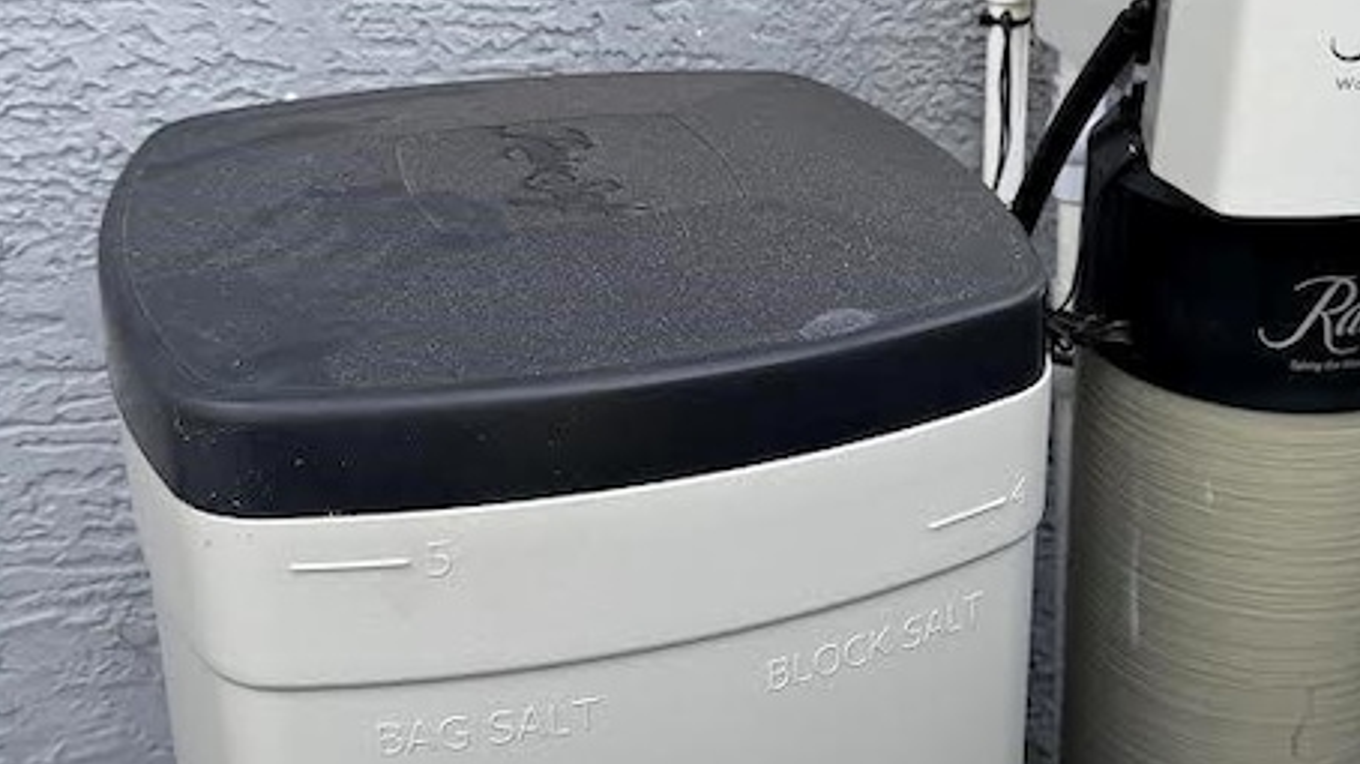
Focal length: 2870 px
Input: The spot at pixel (909,582) vs the water softener system at (1298,438), which is nearer the lens? Tell me briefly.
Output: It looks like the spot at pixel (909,582) is nearer.
Input: Compare the depth of the white plastic conduit at (1008,49) and the black tank lid at (549,289). Which is farther? Tell me briefly.
Output: My answer is the white plastic conduit.
Input: Estimate the distance between the camera and the black hose at (1085,100). Give it in m. Tell me briefly.
Output: Depth: 1.57m.
Input: Does the camera see the spot at pixel (1229,639) at a greater distance than the spot at pixel (337,399)? Answer yes or no.
Output: yes
Input: Estimate the distance between the camera and the spot at pixel (642,609). Give it in m. Tell me briefly.
Output: The camera is 1.28m from the spot at pixel (642,609).
Input: If I drew a straight line from the spot at pixel (337,399) to the black hose at (1085,100), how long would it be, in m? Tell me briefly.
Output: My estimate is 0.51m.
